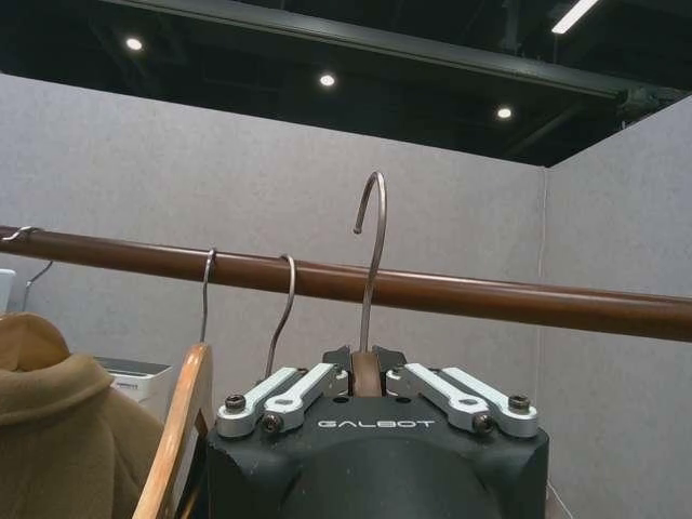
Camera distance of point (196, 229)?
187.4 cm
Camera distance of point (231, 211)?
189.6 cm
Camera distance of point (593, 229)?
125.9 cm
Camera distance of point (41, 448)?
33.6 cm
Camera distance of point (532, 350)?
149.1 cm
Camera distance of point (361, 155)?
197.2 cm
